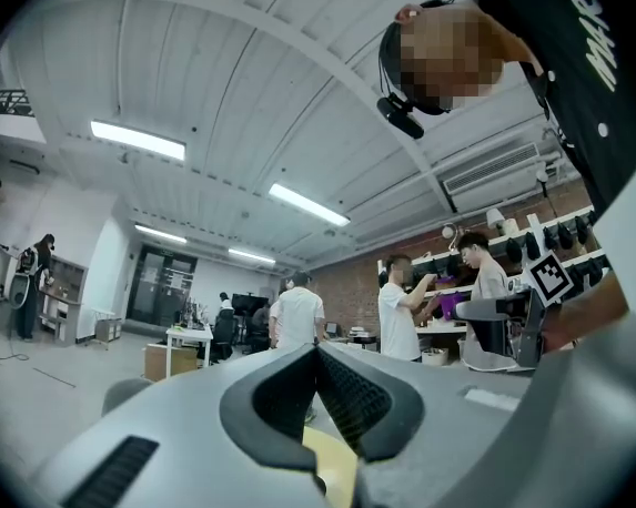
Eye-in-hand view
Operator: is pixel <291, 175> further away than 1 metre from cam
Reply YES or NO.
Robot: YES
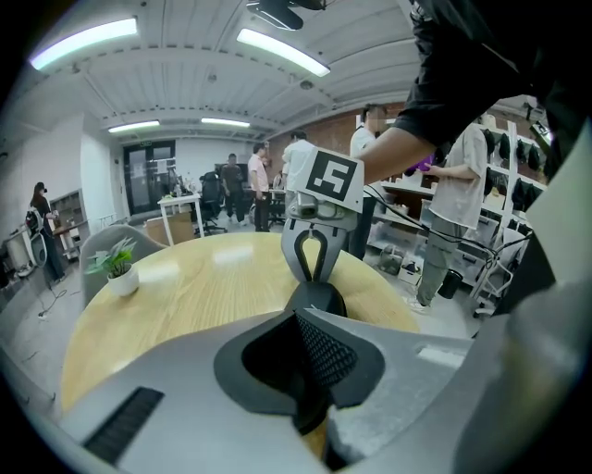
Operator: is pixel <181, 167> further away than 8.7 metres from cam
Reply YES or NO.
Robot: NO
